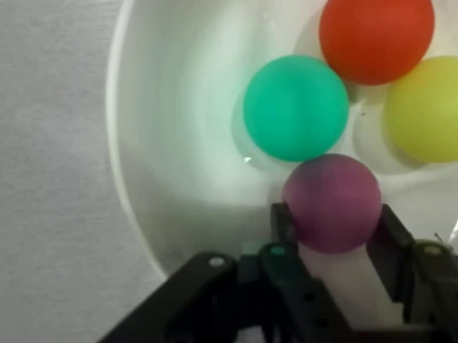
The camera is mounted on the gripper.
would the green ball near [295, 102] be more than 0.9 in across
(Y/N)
Y.
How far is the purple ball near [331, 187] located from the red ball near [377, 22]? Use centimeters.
5.7
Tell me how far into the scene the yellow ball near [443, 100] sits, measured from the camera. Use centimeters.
14.8
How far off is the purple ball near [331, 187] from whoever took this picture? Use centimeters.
15.1
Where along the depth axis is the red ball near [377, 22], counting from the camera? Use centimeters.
13.8
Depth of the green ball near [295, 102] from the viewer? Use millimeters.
152
